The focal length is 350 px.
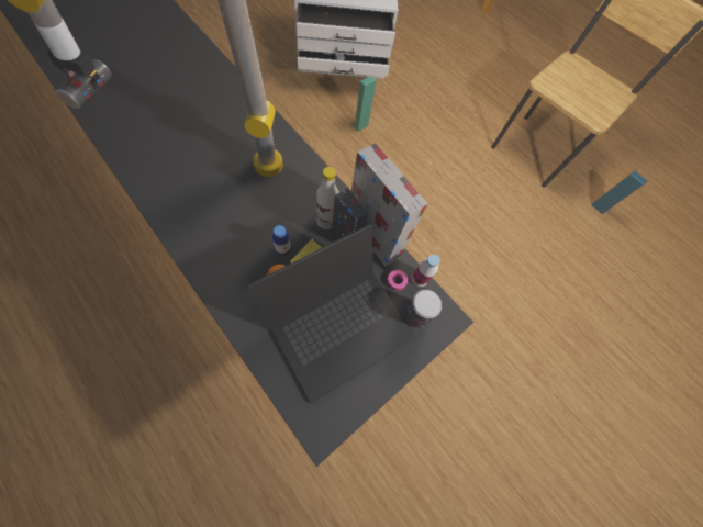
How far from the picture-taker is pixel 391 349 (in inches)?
36.09

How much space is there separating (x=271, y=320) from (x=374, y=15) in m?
1.992

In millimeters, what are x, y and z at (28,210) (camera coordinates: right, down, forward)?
(-1597, -263, 1748)

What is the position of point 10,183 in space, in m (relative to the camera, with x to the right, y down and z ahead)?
(-1.730, -0.404, 1.796)

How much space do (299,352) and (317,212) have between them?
0.385m

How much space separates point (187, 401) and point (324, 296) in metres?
0.945

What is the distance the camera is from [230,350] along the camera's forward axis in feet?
5.157

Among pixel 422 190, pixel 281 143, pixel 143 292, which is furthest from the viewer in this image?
pixel 422 190

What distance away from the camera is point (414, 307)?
0.867 meters

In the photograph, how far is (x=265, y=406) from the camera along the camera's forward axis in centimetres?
149.5

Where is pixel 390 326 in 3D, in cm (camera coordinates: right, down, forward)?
(10.4, 16.8, 94.1)

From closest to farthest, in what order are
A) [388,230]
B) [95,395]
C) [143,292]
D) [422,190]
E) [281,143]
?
[388,230], [281,143], [95,395], [143,292], [422,190]

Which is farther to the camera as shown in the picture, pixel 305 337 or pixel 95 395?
pixel 95 395

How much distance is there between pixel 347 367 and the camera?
88.9 centimetres

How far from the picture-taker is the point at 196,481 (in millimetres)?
1367

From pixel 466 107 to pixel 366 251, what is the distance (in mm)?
1875

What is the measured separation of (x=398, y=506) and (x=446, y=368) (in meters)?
0.588

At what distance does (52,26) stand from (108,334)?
121.9cm

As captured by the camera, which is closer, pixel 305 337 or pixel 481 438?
pixel 305 337

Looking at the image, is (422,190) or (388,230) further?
(422,190)

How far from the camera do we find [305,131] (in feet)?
6.939

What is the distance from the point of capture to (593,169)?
7.248 ft

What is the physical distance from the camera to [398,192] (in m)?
0.779
